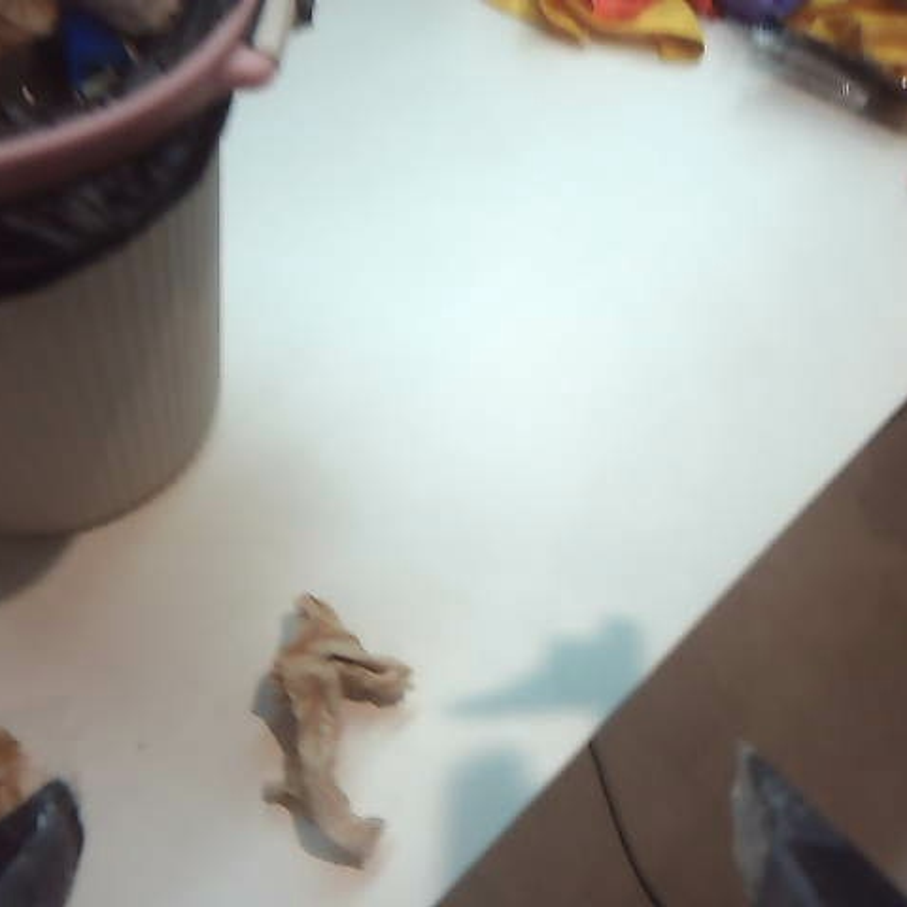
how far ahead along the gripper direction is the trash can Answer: 24.4 cm.
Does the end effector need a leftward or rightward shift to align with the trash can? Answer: Left.
